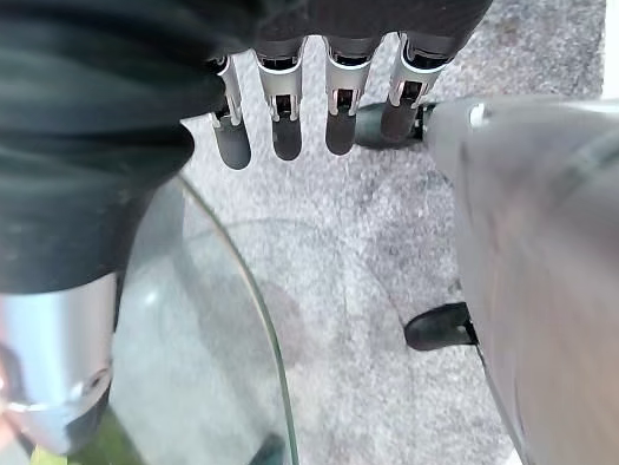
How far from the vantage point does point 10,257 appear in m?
0.04

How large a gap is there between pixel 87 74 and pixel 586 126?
0.19 metres

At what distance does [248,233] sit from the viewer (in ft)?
2.27

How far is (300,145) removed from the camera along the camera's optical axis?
170 millimetres

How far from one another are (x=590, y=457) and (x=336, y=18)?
152mm

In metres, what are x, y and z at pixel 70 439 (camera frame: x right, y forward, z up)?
(-0.041, 0.064, -0.036)

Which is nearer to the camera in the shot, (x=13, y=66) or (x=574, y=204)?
(x=13, y=66)

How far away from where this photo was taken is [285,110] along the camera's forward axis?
15.0cm

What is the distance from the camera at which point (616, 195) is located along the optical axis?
0.12 metres

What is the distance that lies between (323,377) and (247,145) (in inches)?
26.53

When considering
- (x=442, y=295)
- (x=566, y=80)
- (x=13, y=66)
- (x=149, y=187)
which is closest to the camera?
(x=13, y=66)

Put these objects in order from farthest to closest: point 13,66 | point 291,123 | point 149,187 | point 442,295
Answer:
1. point 442,295
2. point 291,123
3. point 149,187
4. point 13,66

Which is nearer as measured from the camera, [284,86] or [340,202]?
[284,86]

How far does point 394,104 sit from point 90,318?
0.413 feet

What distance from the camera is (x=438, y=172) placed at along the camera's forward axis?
0.60 m

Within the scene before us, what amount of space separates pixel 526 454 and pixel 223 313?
0.63m

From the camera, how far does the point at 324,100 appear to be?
0.61m

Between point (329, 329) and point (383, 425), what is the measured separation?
22.7cm

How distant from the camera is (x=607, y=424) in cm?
11.4

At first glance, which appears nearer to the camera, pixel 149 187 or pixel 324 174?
pixel 149 187

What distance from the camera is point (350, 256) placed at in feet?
2.18

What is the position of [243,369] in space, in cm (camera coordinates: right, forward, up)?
(-13.6, 76.6, -28.4)

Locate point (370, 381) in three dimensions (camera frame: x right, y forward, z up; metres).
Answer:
(0.119, 0.723, -0.290)
